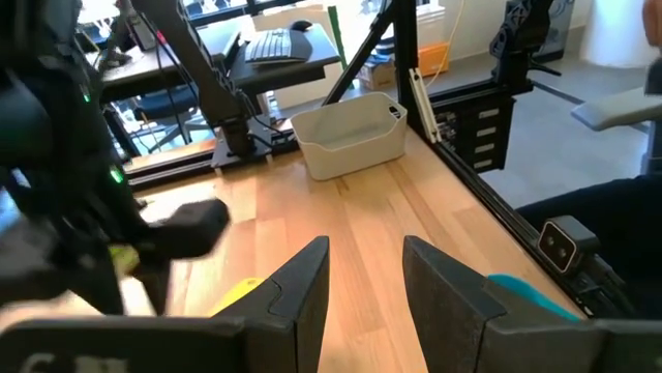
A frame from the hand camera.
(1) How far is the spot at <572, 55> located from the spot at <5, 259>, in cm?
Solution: 384.3 centimeters or so.
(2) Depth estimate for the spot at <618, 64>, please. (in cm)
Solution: Roughly 258.1 centimeters from the viewpoint.
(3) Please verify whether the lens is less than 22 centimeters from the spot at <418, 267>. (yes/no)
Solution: Yes
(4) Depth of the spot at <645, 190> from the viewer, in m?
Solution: It's roughly 0.543 meters from the lens.
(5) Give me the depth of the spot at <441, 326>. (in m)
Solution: Roughly 0.076 meters from the viewpoint.
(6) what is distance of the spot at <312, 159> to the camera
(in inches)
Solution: Around 22.4 inches.
